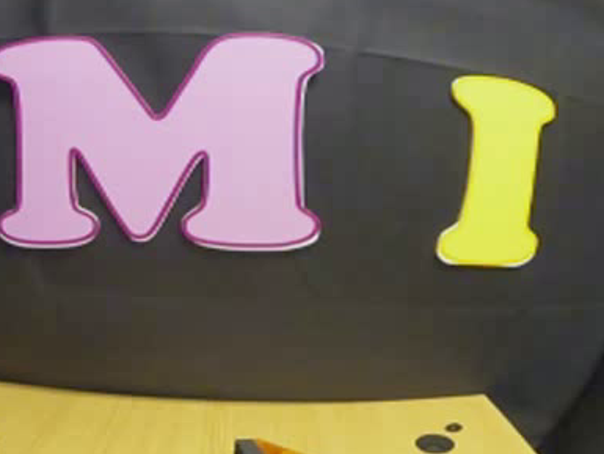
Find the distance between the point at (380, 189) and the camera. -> Around 56.9 centimetres
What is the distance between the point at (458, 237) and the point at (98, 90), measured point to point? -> Around 48.9 centimetres
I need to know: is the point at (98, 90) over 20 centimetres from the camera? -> Yes
